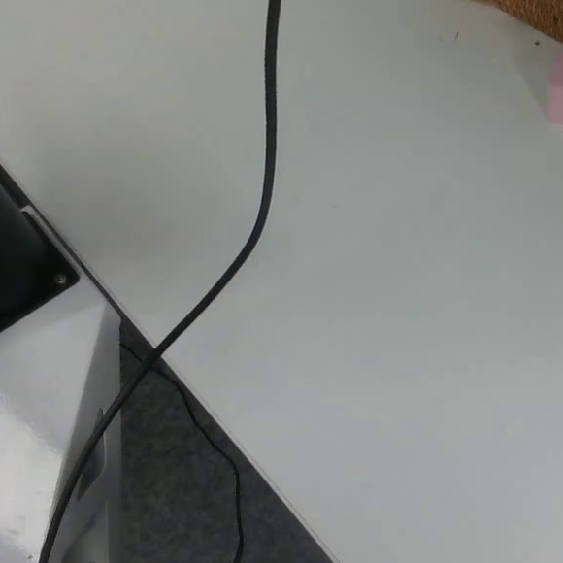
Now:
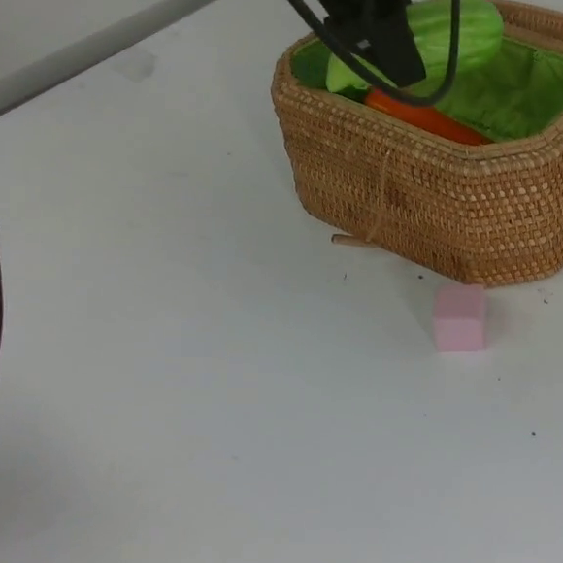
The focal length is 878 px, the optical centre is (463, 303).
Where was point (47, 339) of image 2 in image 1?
[153, 73]
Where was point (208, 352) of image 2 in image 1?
[313, 102]
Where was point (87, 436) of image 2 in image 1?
[193, 172]
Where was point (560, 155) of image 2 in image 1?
out of view
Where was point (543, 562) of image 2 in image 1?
out of view
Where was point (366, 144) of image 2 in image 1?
out of view
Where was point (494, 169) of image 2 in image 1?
out of view
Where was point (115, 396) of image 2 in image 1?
[220, 136]
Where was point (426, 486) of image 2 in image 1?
[527, 255]
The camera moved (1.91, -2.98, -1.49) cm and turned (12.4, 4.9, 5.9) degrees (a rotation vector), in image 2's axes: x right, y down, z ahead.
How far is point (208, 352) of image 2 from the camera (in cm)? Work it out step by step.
In image 1: (313, 102)
Lens distortion: small
Corrected for the turn = (313, 102) rotated by (-12.4, -4.9, -5.9) degrees = (229, 313)
Shift in y = 313 − 352 = -39 px
Pixels from centre = 313 − 303 = 10 px
Depth = (focal length × move down − pixels from centre × move ahead) / shift = (878 × (-2.98) − 10 × (-1.49)) / (-39) = (-2616.44 − (-14.9)) / (-39) = -2601.54 / (-39) = 66.7 cm
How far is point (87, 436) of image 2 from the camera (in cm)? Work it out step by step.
In image 1: (193, 172)
Lens distortion: small
Corrected for the turn = (193, 172) rotated by (-12.4, -4.9, -5.9) degrees = (107, 395)
Shift in y = 395 − 436 = -41 px
Pixels from centre = 395 − 303 = 92 px
Depth = (focal length × move down − pixels from centre × move ahead) / shift = (878 × (-2.98) − 92 × (-1.49)) / (-41) = (-2616.44 − (-137.08)) / (-41) = -2479.36 / (-41) = 60.5 cm
